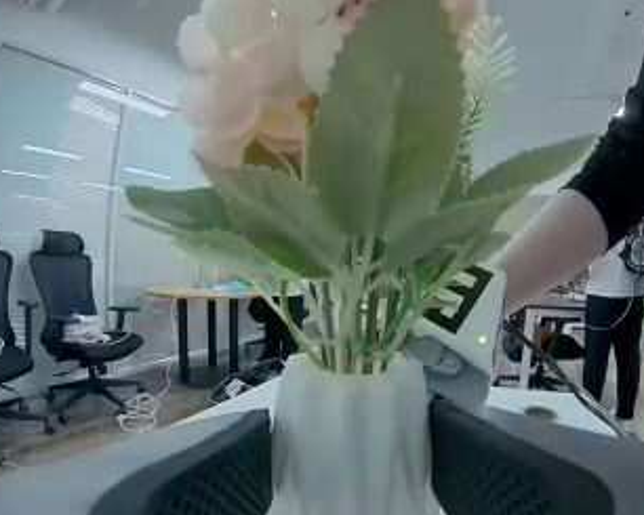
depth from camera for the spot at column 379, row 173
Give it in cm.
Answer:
I'd estimate 7.2 cm.
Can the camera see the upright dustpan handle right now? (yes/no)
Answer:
no
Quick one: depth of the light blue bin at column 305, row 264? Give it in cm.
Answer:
I can't see the light blue bin here.
